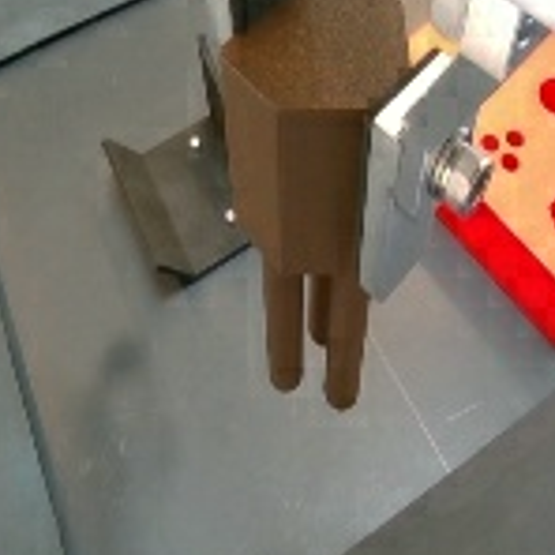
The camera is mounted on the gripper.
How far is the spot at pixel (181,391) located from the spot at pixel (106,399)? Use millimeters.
Approx. 57 millimeters
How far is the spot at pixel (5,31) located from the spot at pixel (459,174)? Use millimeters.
Approx. 629 millimeters
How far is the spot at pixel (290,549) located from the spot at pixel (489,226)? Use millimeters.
Approx. 235 millimeters
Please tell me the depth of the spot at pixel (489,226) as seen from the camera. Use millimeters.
Approx. 447 millimeters
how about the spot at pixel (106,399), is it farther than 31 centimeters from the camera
Yep
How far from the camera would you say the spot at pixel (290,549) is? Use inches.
Approx. 15.2 inches
